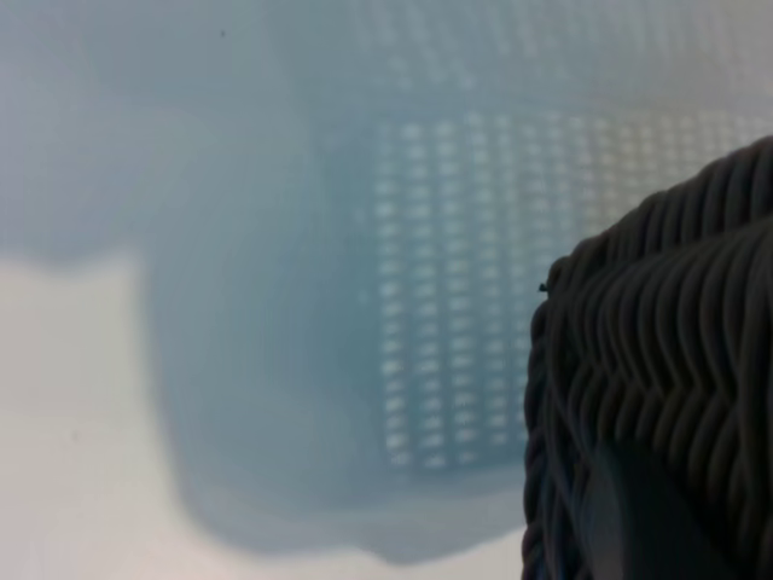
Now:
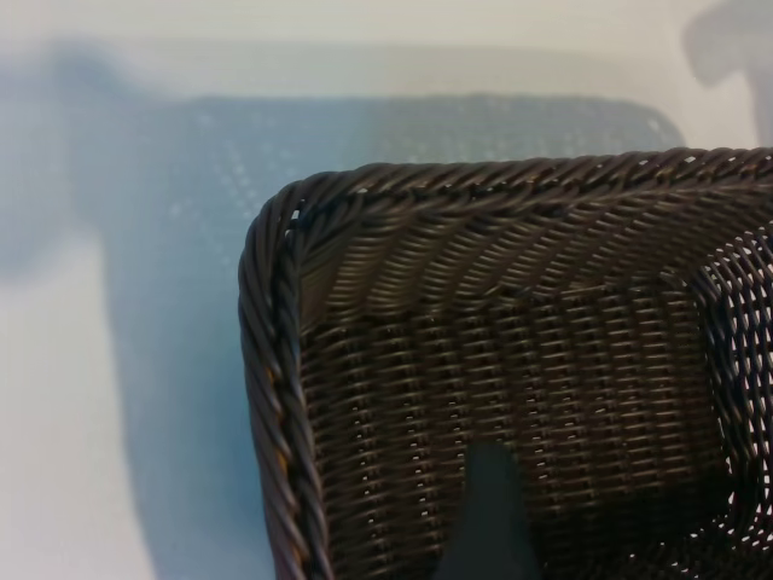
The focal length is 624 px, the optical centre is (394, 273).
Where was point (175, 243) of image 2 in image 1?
[455, 92]
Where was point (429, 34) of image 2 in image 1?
out of view
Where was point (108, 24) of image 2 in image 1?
out of view
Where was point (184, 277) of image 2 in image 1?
[456, 136]
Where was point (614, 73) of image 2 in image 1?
out of view
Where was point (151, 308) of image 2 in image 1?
[415, 163]
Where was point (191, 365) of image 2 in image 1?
[442, 242]
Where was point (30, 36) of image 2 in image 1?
out of view
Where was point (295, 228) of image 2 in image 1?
moved
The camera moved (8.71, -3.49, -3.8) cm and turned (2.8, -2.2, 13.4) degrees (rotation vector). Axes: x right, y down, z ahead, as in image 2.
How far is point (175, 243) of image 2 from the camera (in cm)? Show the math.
In image 1: (455, 92)
Lens distortion: small
Without the rotation = (455, 92) rotated by (-2.8, 2.2, -13.4) degrees = (438, 112)
Parallax in x = 438 - 175 = 263 px
Pixels from centre = 438 - 394 = 44 px
Depth = (focal length · move right - pixels from centre · move ahead) / parallax = (624 · 8.71 - 44 · (-3.8)) / 263 = (5435.04 - (-167.2)) / 263 = 5602.24 / 263 = 21.3 cm
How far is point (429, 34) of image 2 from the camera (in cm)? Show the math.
In image 1: out of view, so can't triangulate
Depth by eye ≈ 25.4 cm
